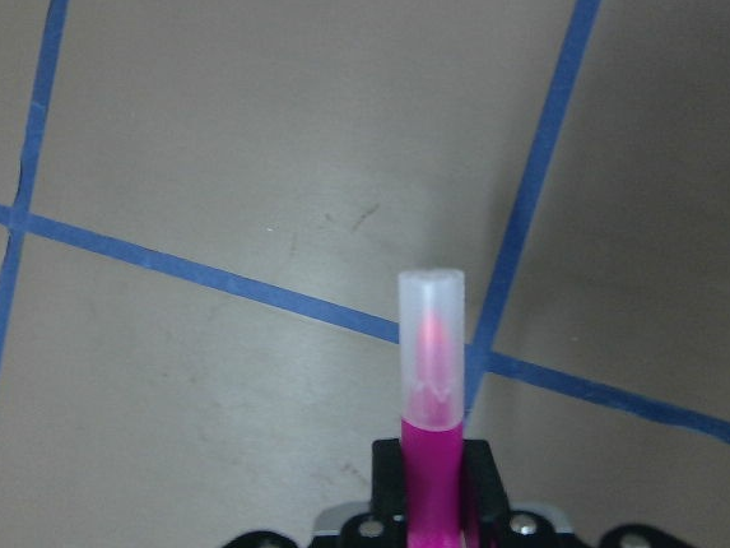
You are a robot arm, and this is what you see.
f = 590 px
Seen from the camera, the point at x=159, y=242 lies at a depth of 300 mm.
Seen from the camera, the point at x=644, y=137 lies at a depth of 255 mm.
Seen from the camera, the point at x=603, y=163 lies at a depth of 260 mm.
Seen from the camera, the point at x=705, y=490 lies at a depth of 274 mm.
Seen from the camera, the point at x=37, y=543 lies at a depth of 338 mm.
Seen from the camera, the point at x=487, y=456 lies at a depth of 145 mm.
